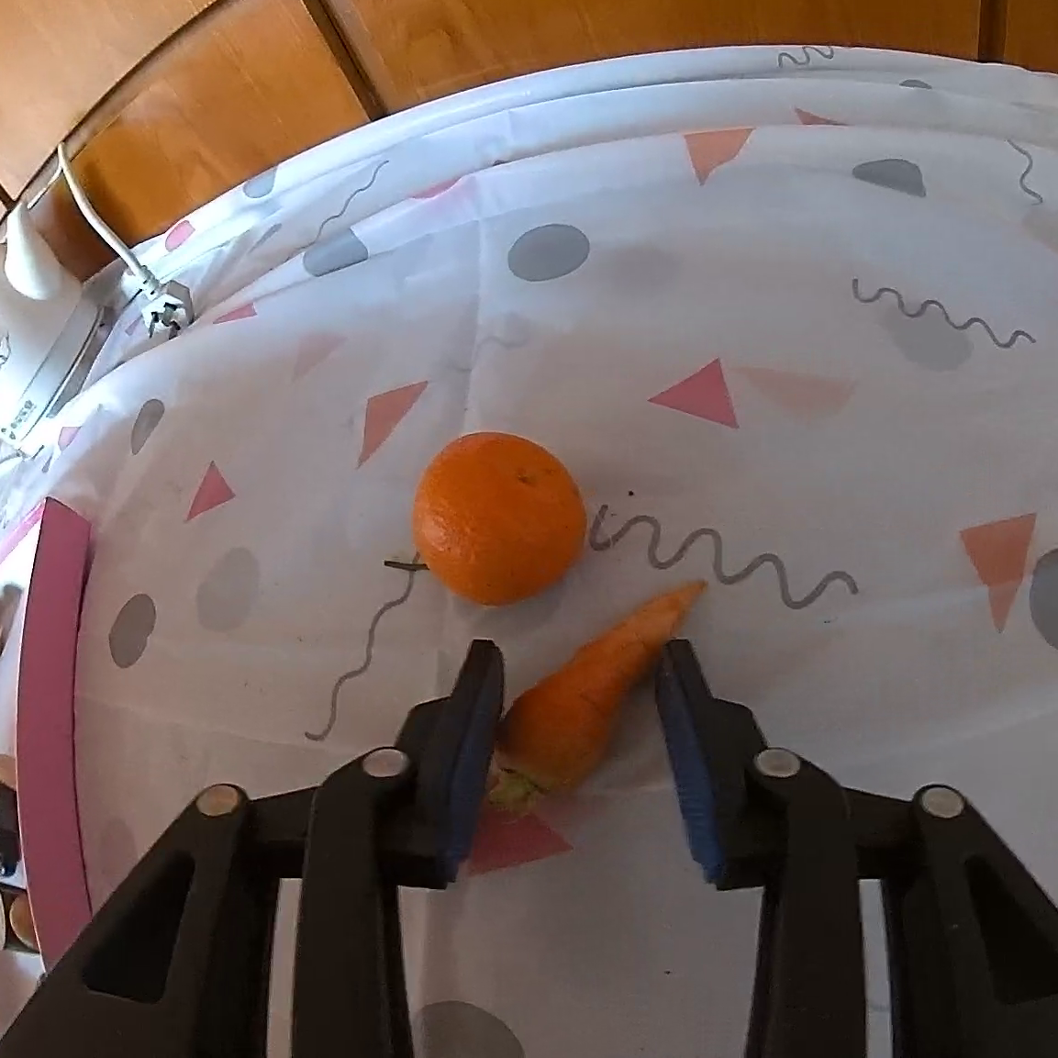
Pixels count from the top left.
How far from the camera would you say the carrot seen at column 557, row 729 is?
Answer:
10.7 cm
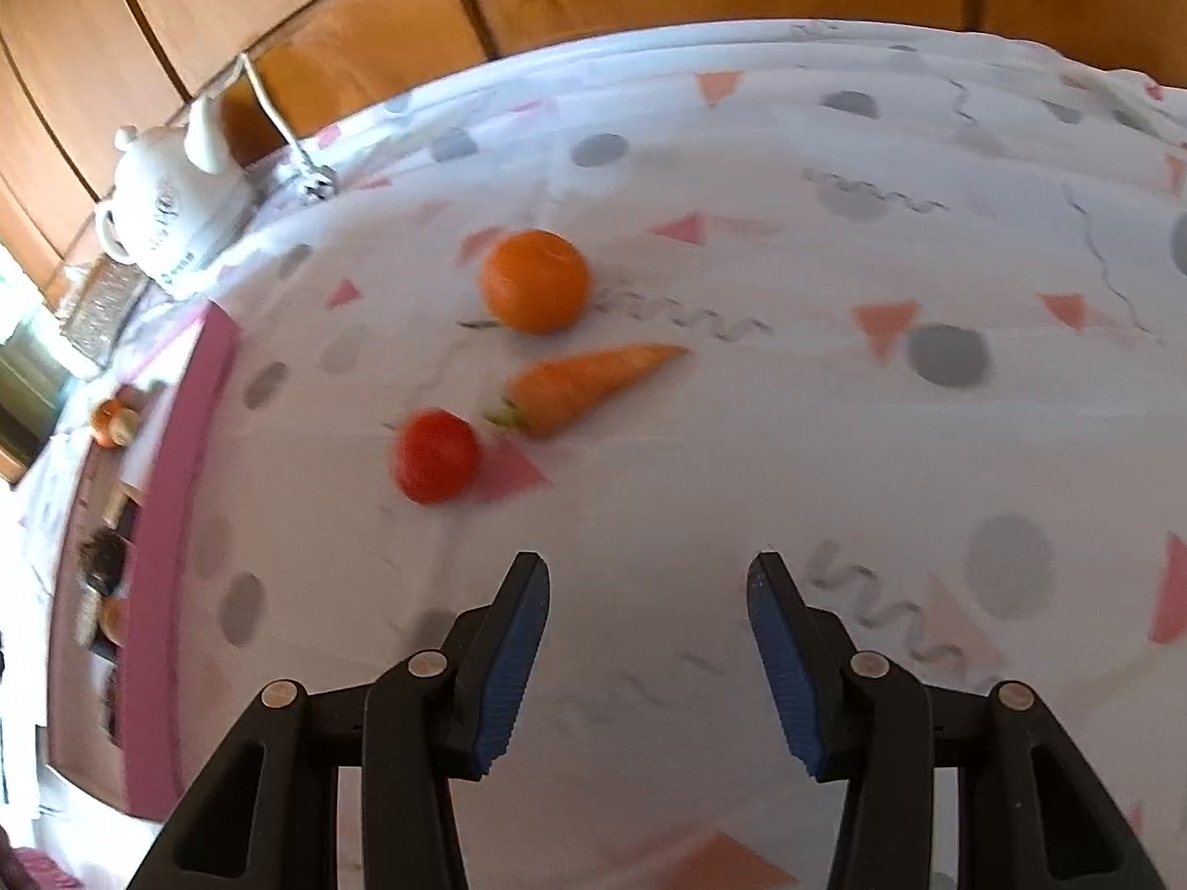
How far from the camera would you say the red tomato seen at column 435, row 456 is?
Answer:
14.6 cm
